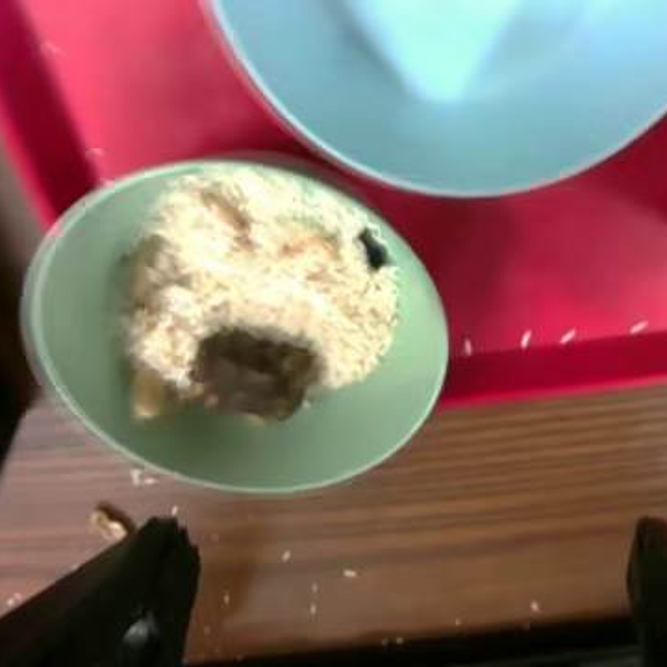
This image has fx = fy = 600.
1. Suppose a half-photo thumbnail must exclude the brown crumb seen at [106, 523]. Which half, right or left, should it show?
Right
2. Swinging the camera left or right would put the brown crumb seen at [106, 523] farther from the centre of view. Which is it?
Right
